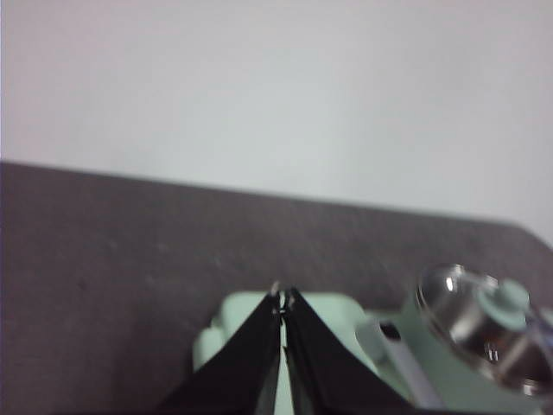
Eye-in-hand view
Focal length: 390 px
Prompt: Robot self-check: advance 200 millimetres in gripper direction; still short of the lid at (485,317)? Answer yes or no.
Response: Yes

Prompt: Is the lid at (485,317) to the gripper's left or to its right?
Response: right

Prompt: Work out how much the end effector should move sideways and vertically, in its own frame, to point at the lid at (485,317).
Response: Right: 210 millimetres; down: 181 millimetres

